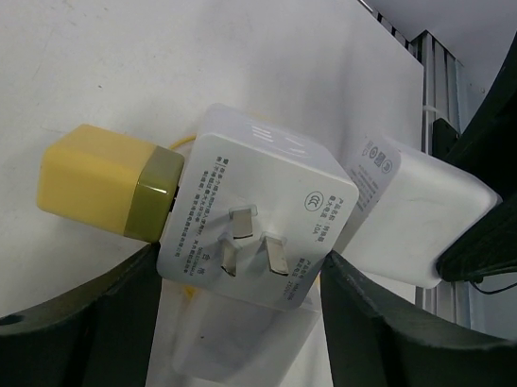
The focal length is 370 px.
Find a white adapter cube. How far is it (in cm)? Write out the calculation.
Pixel: (252, 169)
Opposite edges: (180, 187), (335, 240)
Size in the image = √((335 − 180)² + (240 − 187)²) = 164 px
True size ≈ 5.6 cm
Depth = focal length × true size / size in the image = 370 × 5.6 / 164 = 12.6 cm
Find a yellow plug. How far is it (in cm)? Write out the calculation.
Pixel: (107, 180)
Opposite edges: (43, 161), (173, 200)
Size in the image = √((173 − 43)² + (200 − 161)²) = 136 px
True size ≈ 4.1 cm
Depth = focal length × true size / size in the image = 370 × 4.1 / 136 = 11.2 cm
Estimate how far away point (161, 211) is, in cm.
12.3
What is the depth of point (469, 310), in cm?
35.5
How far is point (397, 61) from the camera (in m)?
0.470
